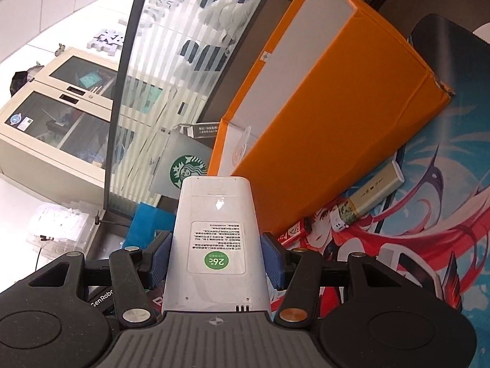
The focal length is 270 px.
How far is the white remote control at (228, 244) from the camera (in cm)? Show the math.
Actual size ≈ 4.1 cm
Opposite edges: (172, 243), (261, 245)
Size in pixels = √((261 − 172)² + (245 − 243)²) = 89 px
Distance = focal length × actual size / size in pixels = 270 × 4.1 / 89 = 12.4 cm
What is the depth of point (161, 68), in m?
0.543
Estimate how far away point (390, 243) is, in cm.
15.8
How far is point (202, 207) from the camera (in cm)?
13.6
